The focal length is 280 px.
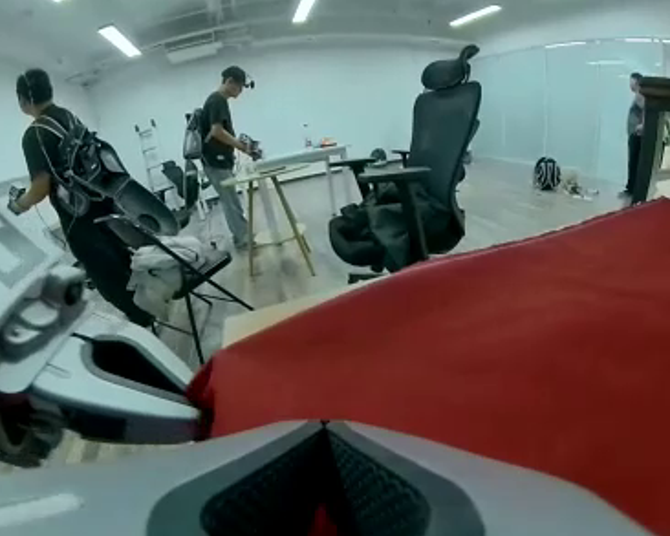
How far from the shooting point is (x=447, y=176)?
0.992m

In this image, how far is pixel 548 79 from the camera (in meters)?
3.788

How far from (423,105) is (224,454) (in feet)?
4.818

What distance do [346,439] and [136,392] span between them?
0.116 meters

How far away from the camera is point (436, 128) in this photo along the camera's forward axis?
107.5 cm

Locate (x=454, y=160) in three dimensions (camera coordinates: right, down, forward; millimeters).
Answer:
(444, -404, 958)

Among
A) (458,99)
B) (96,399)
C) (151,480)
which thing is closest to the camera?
(151,480)

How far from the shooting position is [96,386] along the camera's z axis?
0.106 meters

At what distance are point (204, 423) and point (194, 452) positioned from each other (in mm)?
78

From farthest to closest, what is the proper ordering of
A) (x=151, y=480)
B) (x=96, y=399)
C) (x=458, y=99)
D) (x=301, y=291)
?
1. (x=301, y=291)
2. (x=458, y=99)
3. (x=96, y=399)
4. (x=151, y=480)

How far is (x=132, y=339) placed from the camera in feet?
0.501

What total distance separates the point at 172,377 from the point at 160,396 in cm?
2.2

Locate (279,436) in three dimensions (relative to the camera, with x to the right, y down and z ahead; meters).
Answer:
(-0.020, 0.061, 0.089)

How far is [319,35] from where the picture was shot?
14.972 feet

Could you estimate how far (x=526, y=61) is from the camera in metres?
4.006

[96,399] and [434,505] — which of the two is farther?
[96,399]

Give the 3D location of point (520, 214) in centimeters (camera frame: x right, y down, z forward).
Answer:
(182.4, -54.1, 243.6)

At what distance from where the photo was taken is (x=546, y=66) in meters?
3.712

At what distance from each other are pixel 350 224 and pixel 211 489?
1098 millimetres

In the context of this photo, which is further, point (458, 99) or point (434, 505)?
point (458, 99)

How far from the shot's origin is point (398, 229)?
100.0 centimetres

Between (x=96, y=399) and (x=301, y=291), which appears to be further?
(x=301, y=291)

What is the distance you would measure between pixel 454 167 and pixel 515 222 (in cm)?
179.8
